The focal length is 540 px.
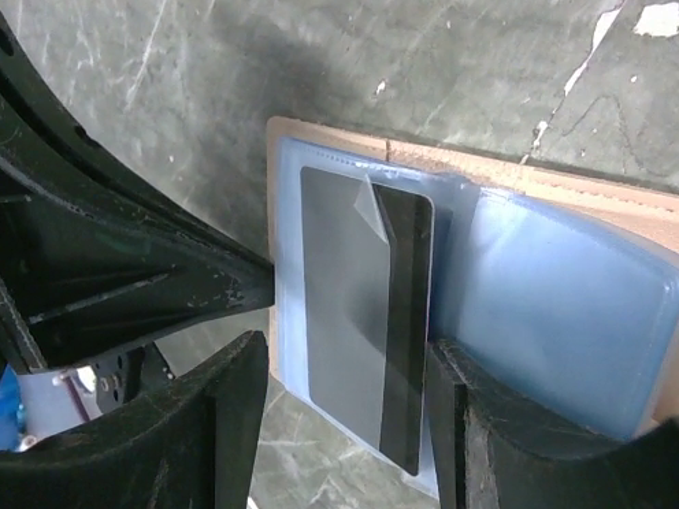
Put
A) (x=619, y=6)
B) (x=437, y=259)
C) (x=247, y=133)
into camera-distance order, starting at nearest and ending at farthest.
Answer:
(x=619, y=6)
(x=437, y=259)
(x=247, y=133)

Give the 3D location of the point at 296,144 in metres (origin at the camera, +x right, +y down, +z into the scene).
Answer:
(-0.013, -0.034, 0.169)

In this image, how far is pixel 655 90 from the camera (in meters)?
0.104

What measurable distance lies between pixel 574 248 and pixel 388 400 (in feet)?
0.248

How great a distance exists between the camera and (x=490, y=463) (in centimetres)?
6.8

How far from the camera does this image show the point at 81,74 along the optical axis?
31.6 cm

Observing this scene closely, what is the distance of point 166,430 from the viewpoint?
8.2cm

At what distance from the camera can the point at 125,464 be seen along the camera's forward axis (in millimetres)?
64

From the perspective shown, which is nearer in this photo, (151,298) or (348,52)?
(348,52)

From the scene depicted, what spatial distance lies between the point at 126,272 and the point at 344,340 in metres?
0.074

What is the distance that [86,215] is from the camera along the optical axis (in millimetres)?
154

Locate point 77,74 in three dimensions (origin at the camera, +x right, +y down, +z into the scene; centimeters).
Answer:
(-15.1, -10.4, 32.2)

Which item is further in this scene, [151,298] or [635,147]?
[151,298]

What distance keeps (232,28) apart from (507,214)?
0.132 meters

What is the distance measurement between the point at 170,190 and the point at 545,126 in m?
0.192

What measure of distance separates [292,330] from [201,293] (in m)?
0.034

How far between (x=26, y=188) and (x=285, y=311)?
0.286 feet

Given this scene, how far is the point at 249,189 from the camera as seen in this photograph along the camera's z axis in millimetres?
214

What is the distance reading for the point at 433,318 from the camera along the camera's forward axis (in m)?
0.145

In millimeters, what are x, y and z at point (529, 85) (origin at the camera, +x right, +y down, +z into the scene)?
(43, -39, 123)

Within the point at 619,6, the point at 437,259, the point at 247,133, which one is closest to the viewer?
the point at 619,6

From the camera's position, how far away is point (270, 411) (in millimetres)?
237

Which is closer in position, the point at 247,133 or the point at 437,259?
the point at 437,259
